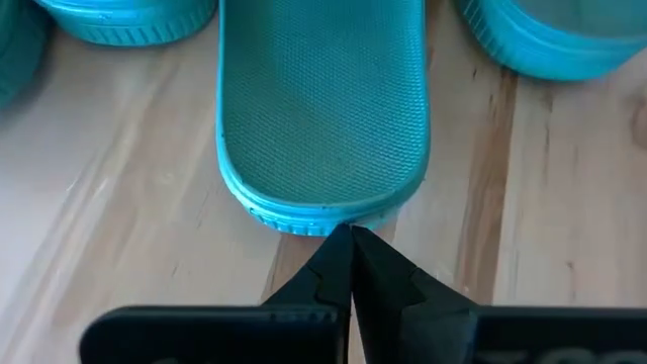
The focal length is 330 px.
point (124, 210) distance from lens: 0.133 m
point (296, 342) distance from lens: 0.036 m
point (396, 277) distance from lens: 0.069 m
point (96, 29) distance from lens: 0.142 m
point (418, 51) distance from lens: 0.141 m
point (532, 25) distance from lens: 0.133 m
